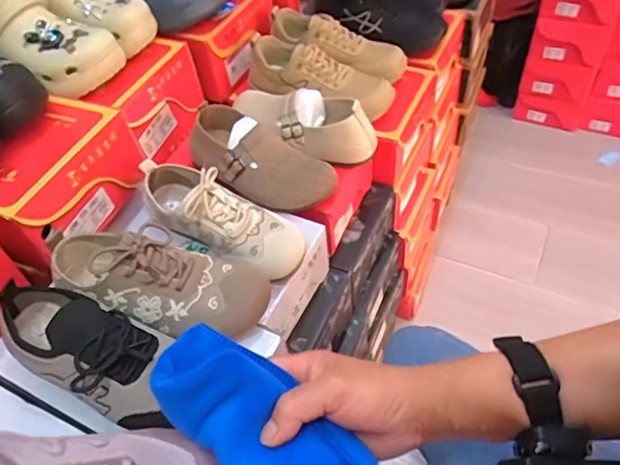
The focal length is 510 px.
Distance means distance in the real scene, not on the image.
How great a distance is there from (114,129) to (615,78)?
1.285 meters

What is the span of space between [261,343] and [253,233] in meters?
0.134

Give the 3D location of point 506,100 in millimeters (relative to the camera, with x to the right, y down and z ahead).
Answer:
(607, -408, 1587)

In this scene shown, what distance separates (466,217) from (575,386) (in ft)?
3.366

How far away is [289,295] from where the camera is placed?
669 millimetres

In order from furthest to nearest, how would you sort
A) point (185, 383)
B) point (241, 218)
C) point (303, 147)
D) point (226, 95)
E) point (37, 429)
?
point (226, 95) → point (303, 147) → point (241, 218) → point (37, 429) → point (185, 383)

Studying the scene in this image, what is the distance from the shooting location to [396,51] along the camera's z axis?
82.8 cm

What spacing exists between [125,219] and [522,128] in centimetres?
127.2

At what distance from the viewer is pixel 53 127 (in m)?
0.605

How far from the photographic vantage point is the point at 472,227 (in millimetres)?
1299

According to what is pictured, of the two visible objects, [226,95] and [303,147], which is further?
[226,95]

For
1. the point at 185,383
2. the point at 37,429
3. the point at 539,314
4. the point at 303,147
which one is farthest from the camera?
the point at 539,314

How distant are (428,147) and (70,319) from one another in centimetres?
73.1

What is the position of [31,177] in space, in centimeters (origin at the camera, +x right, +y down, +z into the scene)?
(-30.2, -6.0, 55.6)

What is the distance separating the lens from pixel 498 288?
1.199 metres

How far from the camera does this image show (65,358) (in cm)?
44.9

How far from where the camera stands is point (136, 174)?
662mm

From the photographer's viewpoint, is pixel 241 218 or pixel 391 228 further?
pixel 391 228

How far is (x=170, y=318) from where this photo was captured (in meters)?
0.504

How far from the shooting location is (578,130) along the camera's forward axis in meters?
1.488

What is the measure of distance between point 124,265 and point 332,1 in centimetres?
63.8

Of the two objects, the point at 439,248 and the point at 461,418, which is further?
the point at 439,248

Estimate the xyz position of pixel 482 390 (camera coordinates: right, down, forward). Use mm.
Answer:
(112, 102, 332)
